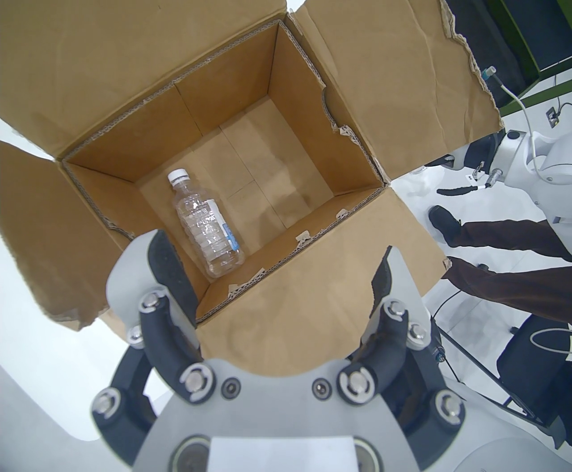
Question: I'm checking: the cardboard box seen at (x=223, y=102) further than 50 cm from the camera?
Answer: No.

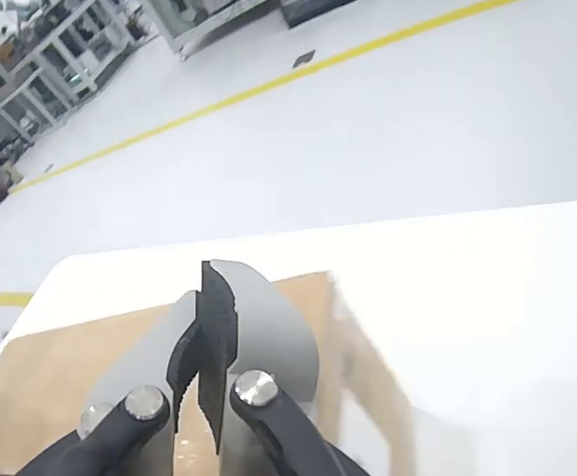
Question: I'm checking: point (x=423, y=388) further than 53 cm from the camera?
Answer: No.

